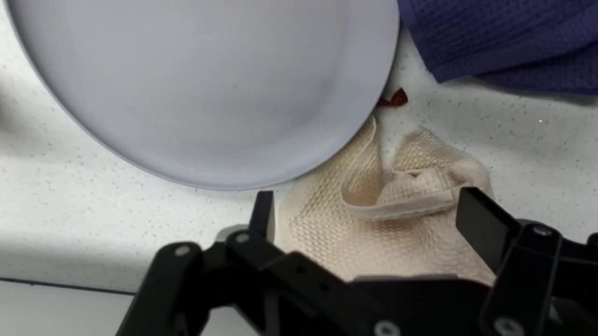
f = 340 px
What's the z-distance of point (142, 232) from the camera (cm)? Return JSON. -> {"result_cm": 35.9}
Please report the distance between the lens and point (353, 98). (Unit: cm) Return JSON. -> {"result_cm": 26.7}
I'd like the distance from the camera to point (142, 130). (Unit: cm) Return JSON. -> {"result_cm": 28.8}
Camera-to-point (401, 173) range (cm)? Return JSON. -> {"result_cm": 29.7}
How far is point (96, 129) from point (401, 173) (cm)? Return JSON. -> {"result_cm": 25.9}
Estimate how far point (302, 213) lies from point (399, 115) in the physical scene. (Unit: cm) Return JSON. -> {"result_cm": 12.6}
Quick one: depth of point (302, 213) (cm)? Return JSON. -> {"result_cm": 32.4}
